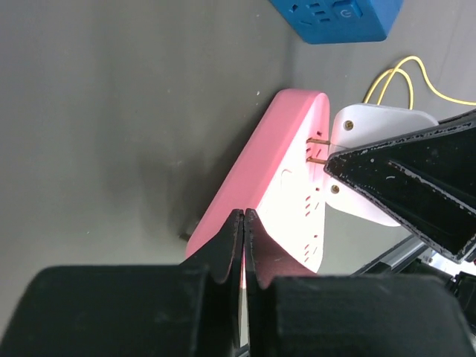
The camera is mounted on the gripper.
Prompt: Moving the white plug located at (x=376, y=126) horizontally to reach the pink triangular socket block located at (x=286, y=186): right or left?
Response: left

Prompt: From the gripper's fingertips, is the blue socket cube located at (x=336, y=15) farther than 9 inches away in a straight line? (yes/no)
Response: No.

Prompt: In image coordinates, must the pink triangular socket block located at (x=286, y=186) move up or down to reach the blue socket cube located at (x=336, y=15)?
Response: up

Prompt: To get the blue socket cube located at (x=336, y=15) to the white plug located at (x=376, y=126), which way does it have to go in the frame: down or up?
Response: down

